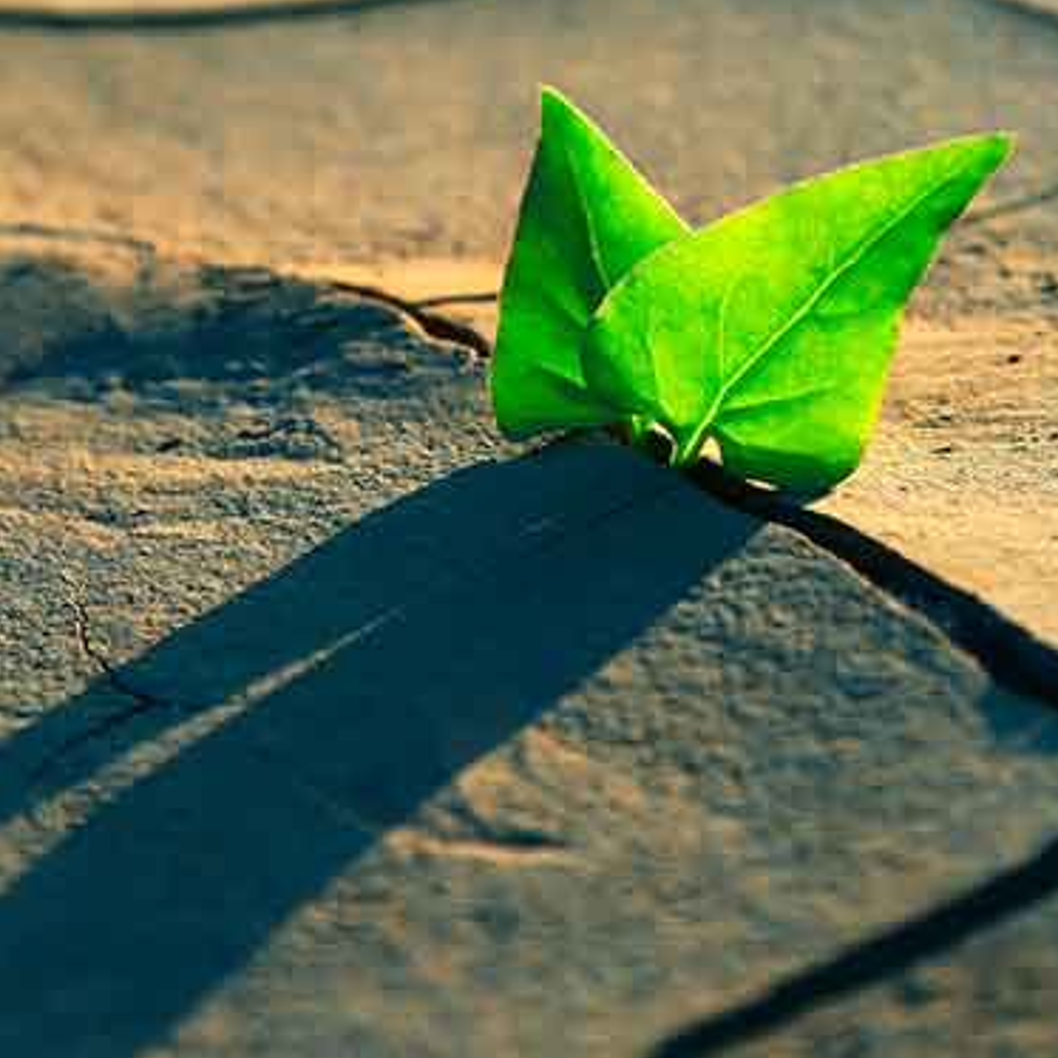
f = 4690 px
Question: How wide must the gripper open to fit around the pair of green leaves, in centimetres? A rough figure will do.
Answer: 4

